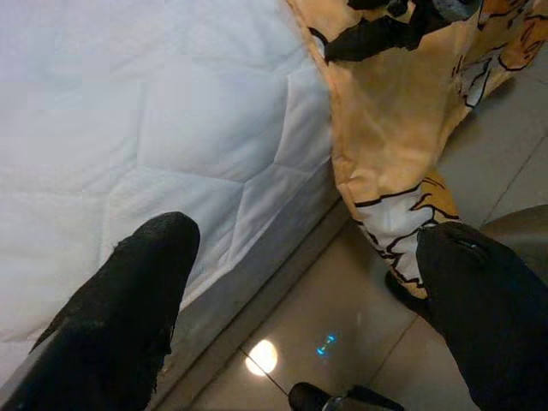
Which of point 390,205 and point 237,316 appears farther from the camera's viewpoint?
point 237,316

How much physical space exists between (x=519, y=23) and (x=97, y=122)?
71.8 cm

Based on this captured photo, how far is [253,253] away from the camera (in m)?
0.381

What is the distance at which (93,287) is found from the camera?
6.5 centimetres

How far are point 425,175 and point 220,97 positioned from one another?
27.4cm

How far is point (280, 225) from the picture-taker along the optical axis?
39.1cm

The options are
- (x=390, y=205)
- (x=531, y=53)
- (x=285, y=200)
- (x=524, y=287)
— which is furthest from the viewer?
(x=531, y=53)

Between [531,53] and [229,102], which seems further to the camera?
[531,53]

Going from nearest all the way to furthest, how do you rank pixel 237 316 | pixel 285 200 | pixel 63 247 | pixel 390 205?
pixel 63 247 → pixel 285 200 → pixel 390 205 → pixel 237 316

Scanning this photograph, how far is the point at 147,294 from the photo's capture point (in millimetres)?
70

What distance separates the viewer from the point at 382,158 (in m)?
0.406

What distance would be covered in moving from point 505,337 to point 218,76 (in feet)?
0.916

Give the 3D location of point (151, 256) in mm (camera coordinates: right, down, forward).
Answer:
(-27, 10, 75)

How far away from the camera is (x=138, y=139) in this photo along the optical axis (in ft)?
0.900

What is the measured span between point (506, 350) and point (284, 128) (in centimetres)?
26.6

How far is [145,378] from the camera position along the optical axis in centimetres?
7.0

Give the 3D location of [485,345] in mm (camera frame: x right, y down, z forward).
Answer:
(41, 27, 70)

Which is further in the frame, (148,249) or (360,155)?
(360,155)

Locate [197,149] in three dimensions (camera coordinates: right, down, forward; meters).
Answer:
(-0.063, -0.046, 0.280)

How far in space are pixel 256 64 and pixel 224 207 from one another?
4.94 inches

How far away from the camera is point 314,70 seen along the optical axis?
0.313 m

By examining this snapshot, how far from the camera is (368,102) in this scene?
0.345 m

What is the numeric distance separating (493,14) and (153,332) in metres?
0.585
